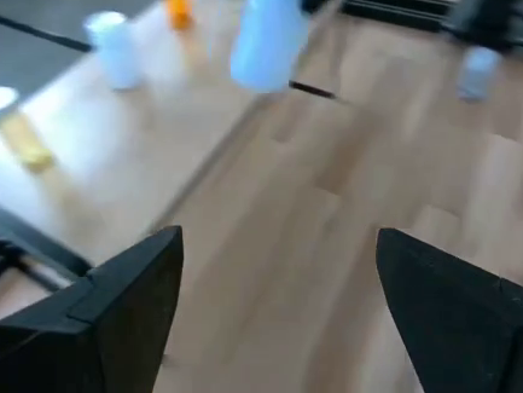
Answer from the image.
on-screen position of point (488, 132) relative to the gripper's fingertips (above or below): above
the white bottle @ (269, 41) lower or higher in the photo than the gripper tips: higher
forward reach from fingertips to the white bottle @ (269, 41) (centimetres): 13.3
